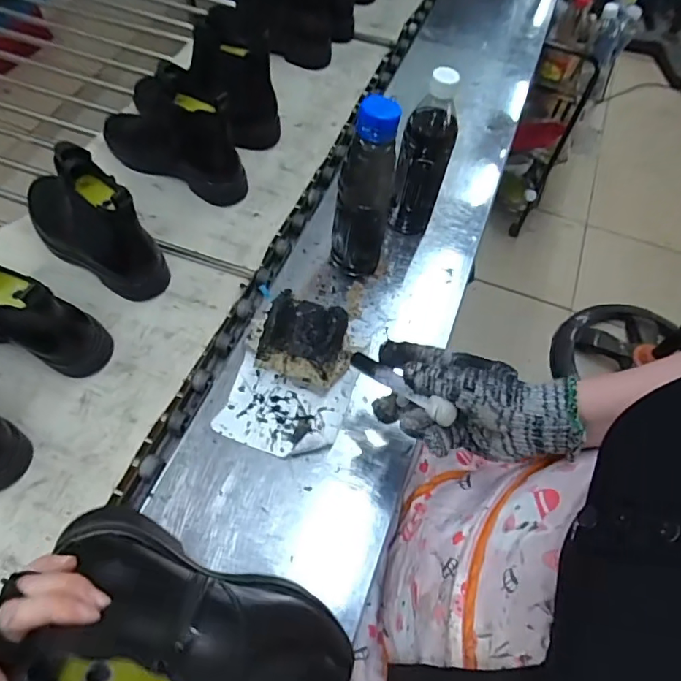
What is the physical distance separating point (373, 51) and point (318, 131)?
0.261 metres

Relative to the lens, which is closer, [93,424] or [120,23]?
[93,424]

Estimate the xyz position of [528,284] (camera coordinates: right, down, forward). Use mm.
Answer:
(624, -185, 1678)

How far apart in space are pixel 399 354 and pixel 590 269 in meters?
1.458

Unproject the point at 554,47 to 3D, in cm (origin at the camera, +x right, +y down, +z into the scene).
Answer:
(50.6, -69.3, 119.9)

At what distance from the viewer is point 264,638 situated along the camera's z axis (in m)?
0.362

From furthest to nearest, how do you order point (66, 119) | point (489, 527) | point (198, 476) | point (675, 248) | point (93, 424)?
1. point (675, 248)
2. point (66, 119)
3. point (93, 424)
4. point (198, 476)
5. point (489, 527)

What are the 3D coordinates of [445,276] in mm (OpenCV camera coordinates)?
(137, -83, 660)

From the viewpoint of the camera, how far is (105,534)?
33.9cm

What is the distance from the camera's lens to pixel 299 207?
0.729 metres

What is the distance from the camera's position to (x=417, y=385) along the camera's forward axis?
43.4 cm

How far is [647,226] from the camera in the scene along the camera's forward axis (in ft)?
5.595

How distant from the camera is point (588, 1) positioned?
45.58 inches

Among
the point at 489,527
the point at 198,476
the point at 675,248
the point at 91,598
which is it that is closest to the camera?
the point at 91,598

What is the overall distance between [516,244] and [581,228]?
0.228 m

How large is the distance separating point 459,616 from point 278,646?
0.134 m

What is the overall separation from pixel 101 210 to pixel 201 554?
36.4 centimetres

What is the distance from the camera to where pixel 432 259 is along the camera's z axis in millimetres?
675

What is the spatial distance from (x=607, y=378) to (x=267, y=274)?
427mm

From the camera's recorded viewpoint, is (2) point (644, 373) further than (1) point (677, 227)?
No

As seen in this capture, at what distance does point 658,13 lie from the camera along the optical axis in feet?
6.839

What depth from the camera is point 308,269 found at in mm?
652

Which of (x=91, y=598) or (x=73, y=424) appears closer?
(x=91, y=598)
